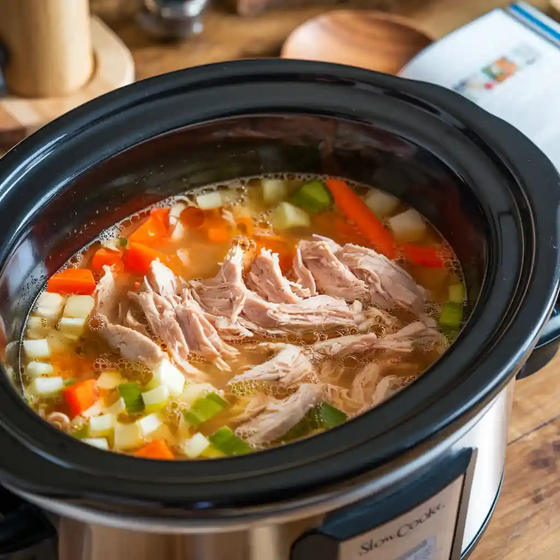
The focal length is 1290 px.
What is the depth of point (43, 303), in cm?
77.9
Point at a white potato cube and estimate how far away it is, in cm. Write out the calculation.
Pixel: (407, 226)
Edges: (389, 222), (425, 229)
Apparent size = sqrt((425 - 389)^2 + (229 - 222)^2) = 37 px
Actual size ≈ 2.4 cm
Depth = focal length * actual size / apparent size = 1290 * 2.4 / 37 = 83.7 cm
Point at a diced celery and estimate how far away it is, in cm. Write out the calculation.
Pixel: (204, 409)
Edges: (185, 420), (223, 398)
Apparent size = sqrt((223 - 185)^2 + (420 - 398)^2) = 44 px
Actual size ≈ 2.4 cm
Depth = focal length * actual size / apparent size = 1290 * 2.4 / 44 = 70.4 cm
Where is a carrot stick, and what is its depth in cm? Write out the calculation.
Pixel: (362, 216)
Edges: (329, 179), (394, 256)
Apparent size = sqrt((394 - 329)^2 + (256 - 179)^2) = 101 px
Actual size ≈ 6.5 cm
Depth = focal length * actual size / apparent size = 1290 * 6.5 / 101 = 83.0 cm
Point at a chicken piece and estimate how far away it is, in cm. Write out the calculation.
Pixel: (281, 415)
Edges: (244, 439), (322, 389)
Apparent size = sqrt((322 - 244)^2 + (439 - 389)^2) = 93 px
Actual size ≈ 5.1 cm
Depth = focal length * actual size / apparent size = 1290 * 5.1 / 93 = 70.7 cm
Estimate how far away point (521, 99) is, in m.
0.930
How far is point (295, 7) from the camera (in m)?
1.115
